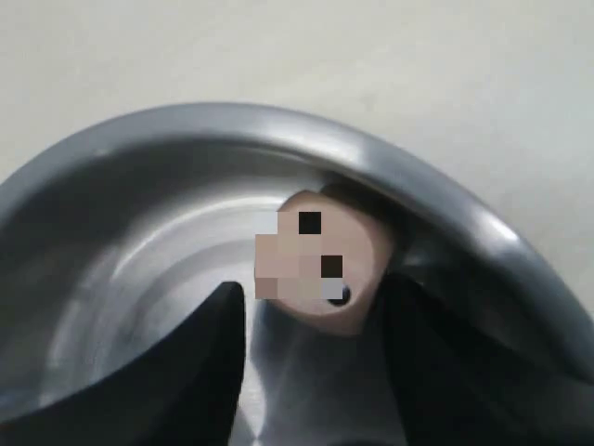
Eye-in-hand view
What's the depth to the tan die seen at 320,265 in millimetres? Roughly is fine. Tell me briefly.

Somewhere near 107 mm.

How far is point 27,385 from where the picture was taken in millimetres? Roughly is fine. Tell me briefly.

Close to 147 mm.

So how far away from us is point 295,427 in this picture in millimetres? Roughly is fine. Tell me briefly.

Looks like 133 mm.

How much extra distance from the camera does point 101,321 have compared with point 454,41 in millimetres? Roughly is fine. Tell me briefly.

Close to 22 mm.

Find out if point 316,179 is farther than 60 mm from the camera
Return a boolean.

true

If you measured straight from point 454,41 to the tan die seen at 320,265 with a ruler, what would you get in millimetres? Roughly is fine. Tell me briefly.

Straight line: 75 mm.

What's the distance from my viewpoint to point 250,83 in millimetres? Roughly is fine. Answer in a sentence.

It's roughly 147 mm from the lens.

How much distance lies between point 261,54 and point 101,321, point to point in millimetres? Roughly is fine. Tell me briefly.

Just about 101 mm.

